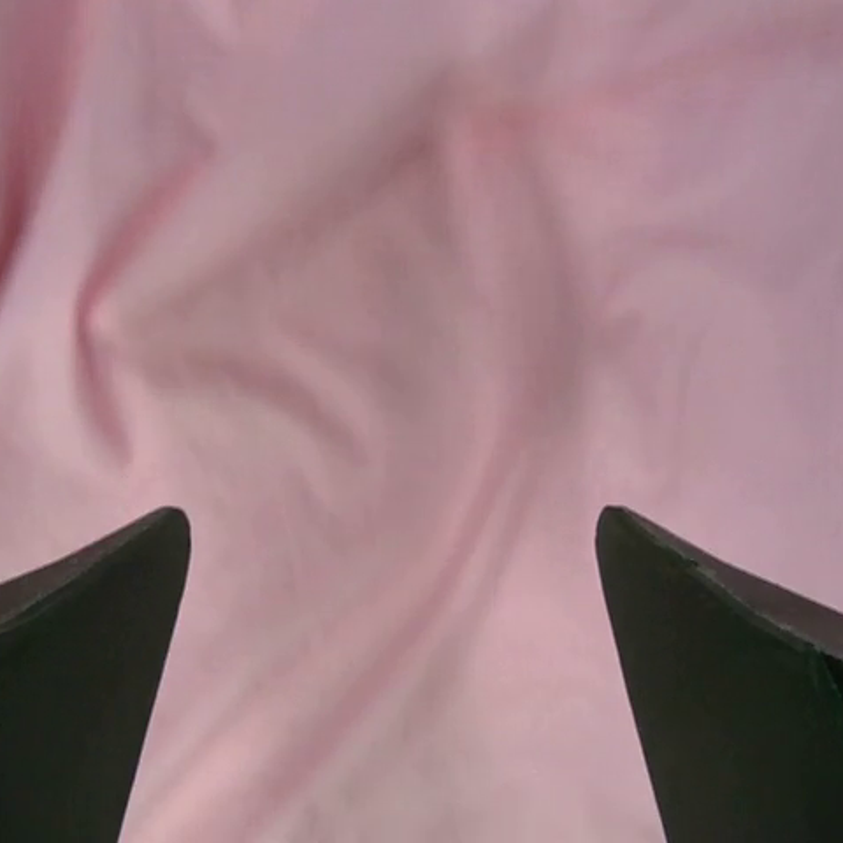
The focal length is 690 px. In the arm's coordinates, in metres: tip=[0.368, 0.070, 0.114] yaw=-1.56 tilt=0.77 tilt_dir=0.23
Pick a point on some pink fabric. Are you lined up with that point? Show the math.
Pink fabric: at (387, 285)
Spot straight below the gripper: (454, 448)
Error right in the image ≈ -0.024 m
Error up in the image ≈ 0.057 m
Image right, in the arm's axes = (cos(yaw), sin(yaw)) = (cos(-1.56), sin(-1.56)) = (0.011, -1.000)
Image up, in the arm's axes = (-sin(yaw), cos(yaw)) = (1.000, 0.011)
Move = error right × image right + error up × image up = -0.024 × (0.011, -1.000) + 0.057 × (1.000, 0.011) = (0.057, 0.025) m
New position = tip + move = (0.368, 0.070) + (0.057, 0.025) = (0.425, 0.095) m
Distance to move = √(0.057² + 0.025²) = 0.062 m
Lined up (within 0.02 m)? 0.062 ≥ 0.02, so no
